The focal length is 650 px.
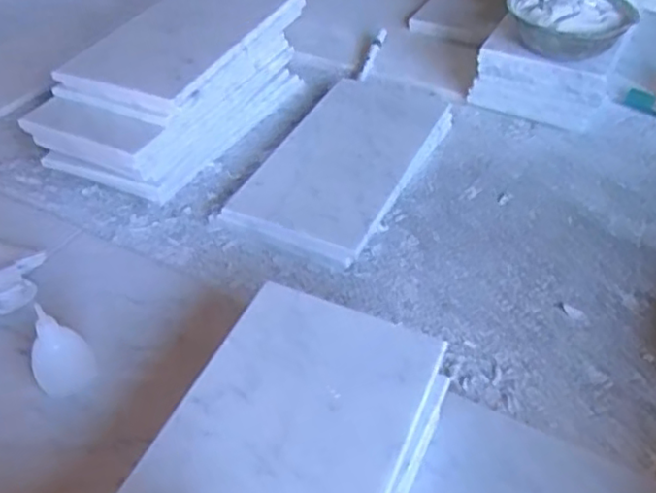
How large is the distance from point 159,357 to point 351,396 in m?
0.194

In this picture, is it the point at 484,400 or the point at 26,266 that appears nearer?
the point at 484,400

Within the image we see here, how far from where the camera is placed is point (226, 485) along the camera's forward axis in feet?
1.321

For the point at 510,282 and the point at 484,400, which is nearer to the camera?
the point at 484,400

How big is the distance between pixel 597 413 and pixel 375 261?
0.247 metres

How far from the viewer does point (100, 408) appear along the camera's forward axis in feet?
1.723

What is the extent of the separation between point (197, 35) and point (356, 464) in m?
0.590

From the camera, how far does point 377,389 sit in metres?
0.458

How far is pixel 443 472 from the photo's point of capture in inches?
19.09

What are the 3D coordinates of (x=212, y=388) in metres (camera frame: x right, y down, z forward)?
(-0.081, 0.099, 0.453)

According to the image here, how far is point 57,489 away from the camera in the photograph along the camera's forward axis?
1.559ft

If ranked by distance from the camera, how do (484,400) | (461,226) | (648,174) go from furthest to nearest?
1. (648,174)
2. (461,226)
3. (484,400)

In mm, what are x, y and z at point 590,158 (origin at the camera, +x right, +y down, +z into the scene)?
(325, -109, 804)

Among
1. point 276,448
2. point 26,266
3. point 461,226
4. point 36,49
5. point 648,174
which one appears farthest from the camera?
point 36,49

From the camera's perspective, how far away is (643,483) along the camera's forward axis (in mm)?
487

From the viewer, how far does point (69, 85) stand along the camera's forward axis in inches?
28.16

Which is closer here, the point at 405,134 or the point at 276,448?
the point at 276,448

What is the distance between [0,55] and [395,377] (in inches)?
31.74

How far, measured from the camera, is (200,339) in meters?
0.571

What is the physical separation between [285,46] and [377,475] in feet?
1.977

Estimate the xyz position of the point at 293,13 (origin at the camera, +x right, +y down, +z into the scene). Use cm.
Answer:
(-4.5, -30.4, 84.7)

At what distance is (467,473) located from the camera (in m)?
0.488

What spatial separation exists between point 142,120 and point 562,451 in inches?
20.06
